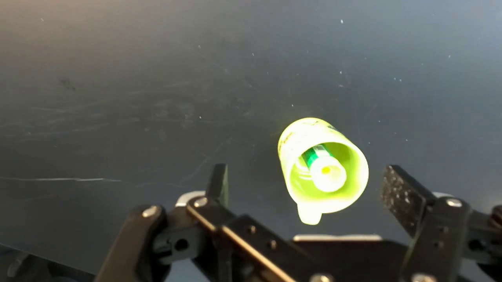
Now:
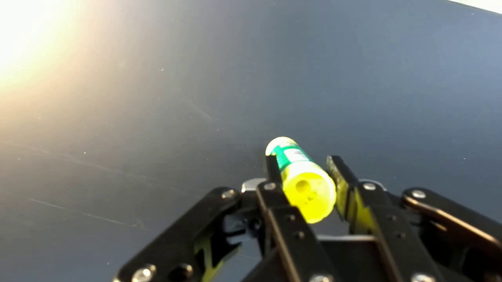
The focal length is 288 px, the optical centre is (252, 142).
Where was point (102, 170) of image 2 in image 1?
out of view
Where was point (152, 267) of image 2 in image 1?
on the gripper
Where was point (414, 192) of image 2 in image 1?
on the gripper
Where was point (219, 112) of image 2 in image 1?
out of view
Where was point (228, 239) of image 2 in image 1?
on the gripper
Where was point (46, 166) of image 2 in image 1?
out of view
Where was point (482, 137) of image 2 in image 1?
out of view
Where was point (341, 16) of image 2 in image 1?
out of view
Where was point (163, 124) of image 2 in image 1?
out of view
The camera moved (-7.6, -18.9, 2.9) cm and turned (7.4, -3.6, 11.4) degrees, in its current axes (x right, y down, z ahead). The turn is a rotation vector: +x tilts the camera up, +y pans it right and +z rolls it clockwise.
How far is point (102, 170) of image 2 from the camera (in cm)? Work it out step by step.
In image 1: out of view, so can't triangulate
Depth by eye ≈ 30.7 cm
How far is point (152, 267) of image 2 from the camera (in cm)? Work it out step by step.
In image 1: it moves with the camera, so can't triangulate
Depth by eye ≈ 8.2 cm
